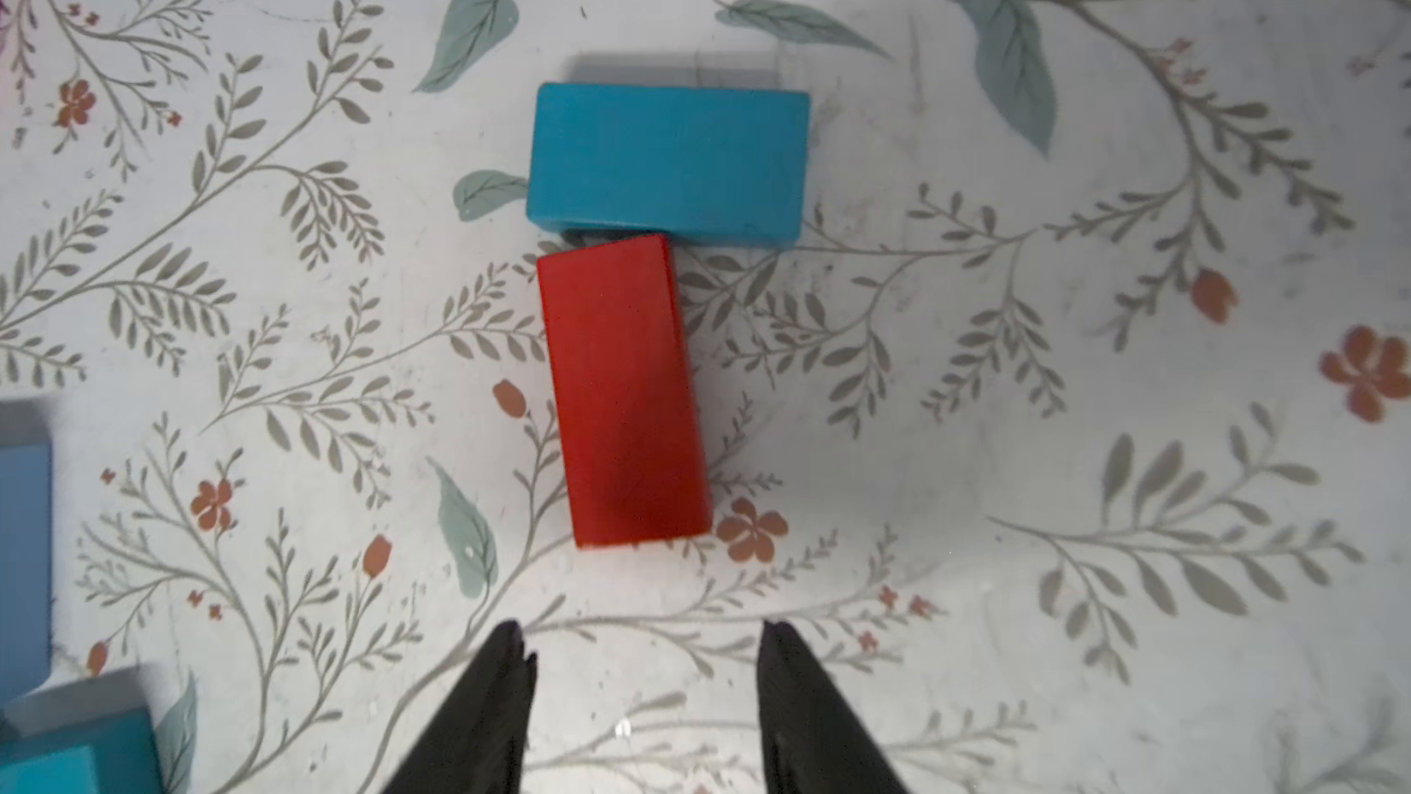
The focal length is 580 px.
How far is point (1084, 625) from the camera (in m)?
0.12
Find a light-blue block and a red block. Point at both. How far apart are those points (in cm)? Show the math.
Light-blue block: pixel (665, 159), depth ≈ 12.4 cm
Red block: pixel (631, 437), depth ≈ 12.2 cm
Gap across the image ≈ 5.6 cm
Depth gap = 12.4 − 12.2 = 0.2 cm
Distance = √(gap across the image² + depth gap²) = √(5.6² + 0.2²) = 5.6 cm
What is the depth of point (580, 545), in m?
0.12
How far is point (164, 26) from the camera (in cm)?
16.0
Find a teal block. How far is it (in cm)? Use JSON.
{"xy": [61, 790], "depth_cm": 13.6}
